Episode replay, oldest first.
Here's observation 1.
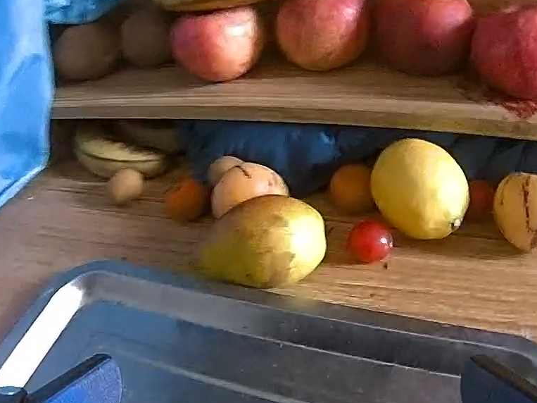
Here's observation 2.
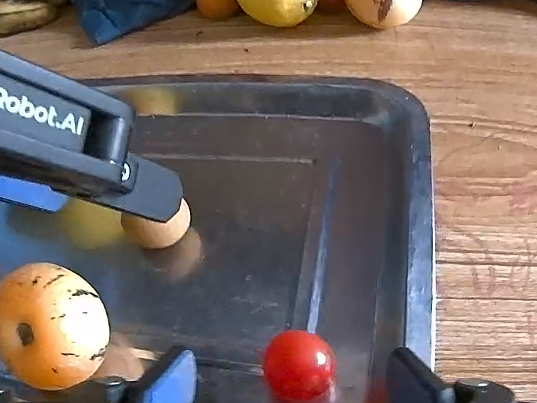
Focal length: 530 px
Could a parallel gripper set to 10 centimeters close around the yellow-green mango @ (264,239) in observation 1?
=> yes
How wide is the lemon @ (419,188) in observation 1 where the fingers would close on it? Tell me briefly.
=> About 6.2 centimeters.
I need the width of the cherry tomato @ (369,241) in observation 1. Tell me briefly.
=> roughly 2.7 centimeters
